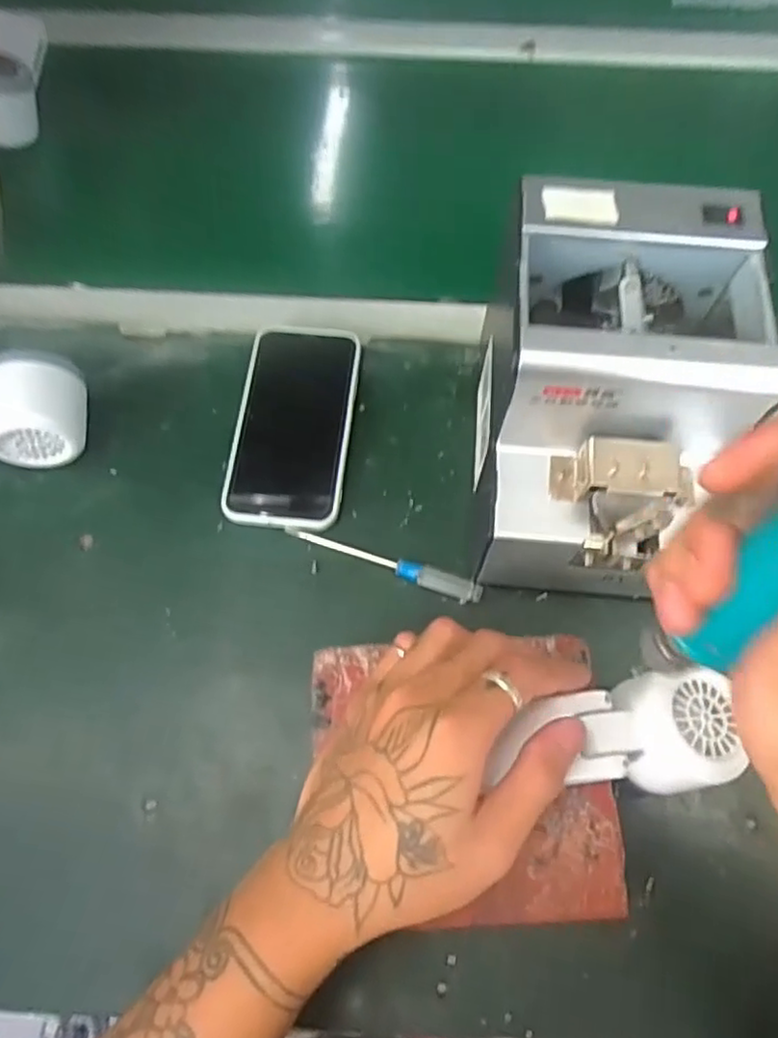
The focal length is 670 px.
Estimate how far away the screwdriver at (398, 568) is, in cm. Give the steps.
Edge pixels: (285, 529), (481, 597)
Real span parallel to the image plane ≈ 12.7 cm
Apparent span = sqrt((481 - 285)^2 + (597 - 529)^2) = 207 px
Distance from the camera = focal length * real span / apparent span = 670 * 12.7 / 207 = 41.1 cm
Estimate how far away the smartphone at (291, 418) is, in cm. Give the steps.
Edge pixels: (305, 329), (277, 529)
Real span parallel to the image plane ≈ 13.4 cm
Apparent span = sqrt((305 - 277)^2 + (529 - 329)^2) = 202 px
Distance from the camera = focal length * real span / apparent span = 670 * 13.4 / 202 = 44.4 cm
